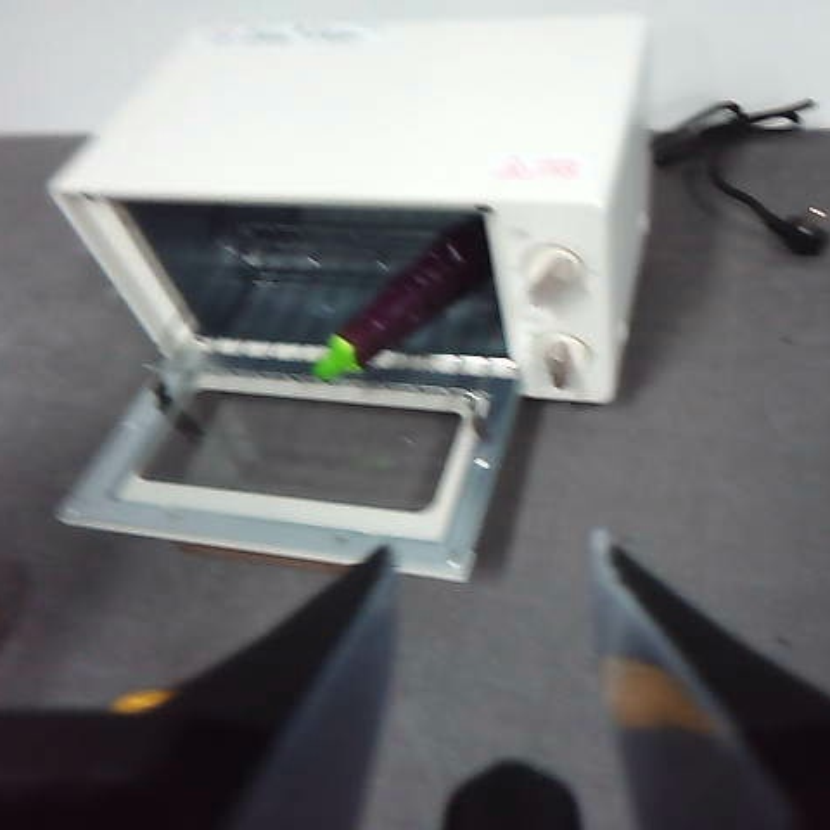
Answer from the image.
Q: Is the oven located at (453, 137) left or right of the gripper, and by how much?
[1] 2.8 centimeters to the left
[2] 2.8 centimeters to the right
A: [1] 2.8 centimeters to the left
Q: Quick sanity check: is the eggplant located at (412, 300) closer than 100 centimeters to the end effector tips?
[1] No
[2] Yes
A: [2] Yes
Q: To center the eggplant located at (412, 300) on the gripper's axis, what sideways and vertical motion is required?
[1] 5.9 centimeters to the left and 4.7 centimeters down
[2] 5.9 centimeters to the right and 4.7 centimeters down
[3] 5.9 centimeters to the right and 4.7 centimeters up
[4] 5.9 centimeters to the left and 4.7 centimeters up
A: [1] 5.9 centimeters to the left and 4.7 centimeters down
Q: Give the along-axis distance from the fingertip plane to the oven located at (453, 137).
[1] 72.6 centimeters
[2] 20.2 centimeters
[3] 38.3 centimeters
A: [3] 38.3 centimeters
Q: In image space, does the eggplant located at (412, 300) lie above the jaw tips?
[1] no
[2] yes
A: [2] yes
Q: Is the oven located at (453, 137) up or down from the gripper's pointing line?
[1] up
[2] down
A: [1] up
